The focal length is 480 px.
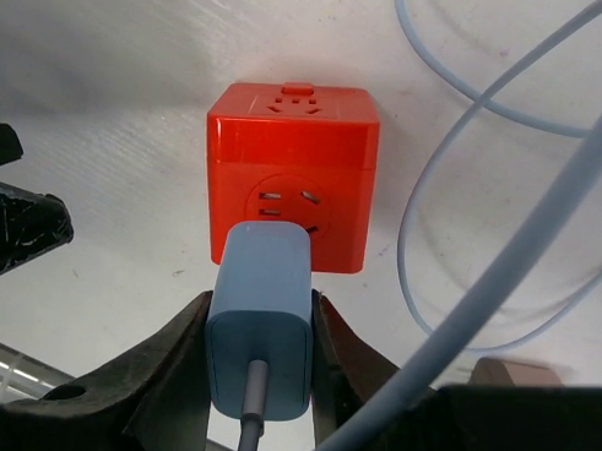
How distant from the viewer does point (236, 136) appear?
16.1 cm

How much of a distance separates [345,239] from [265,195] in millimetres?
34

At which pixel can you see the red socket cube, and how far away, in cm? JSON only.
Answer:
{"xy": [293, 155], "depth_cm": 16.4}

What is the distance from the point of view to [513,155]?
223 mm

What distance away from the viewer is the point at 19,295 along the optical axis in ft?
0.877

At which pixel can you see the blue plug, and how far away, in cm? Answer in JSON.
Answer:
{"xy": [260, 333], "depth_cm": 11.9}

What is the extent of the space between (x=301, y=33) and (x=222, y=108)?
5.9 centimetres

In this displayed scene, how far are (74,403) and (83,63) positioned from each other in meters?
0.184

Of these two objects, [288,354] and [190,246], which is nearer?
[288,354]

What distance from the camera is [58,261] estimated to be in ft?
0.840

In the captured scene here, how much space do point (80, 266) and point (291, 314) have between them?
0.184 meters

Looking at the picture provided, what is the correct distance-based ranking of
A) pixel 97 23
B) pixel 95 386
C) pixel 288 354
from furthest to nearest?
1. pixel 97 23
2. pixel 288 354
3. pixel 95 386

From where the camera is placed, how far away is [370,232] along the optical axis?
0.243 meters

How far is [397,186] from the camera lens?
231 millimetres

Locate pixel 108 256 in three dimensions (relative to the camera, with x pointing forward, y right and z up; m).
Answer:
(0.253, -0.103, -0.017)

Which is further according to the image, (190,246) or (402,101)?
(190,246)

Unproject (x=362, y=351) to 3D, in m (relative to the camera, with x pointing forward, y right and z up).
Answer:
(0.097, 0.012, -0.025)

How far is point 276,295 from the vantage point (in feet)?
0.397

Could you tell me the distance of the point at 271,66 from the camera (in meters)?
0.208
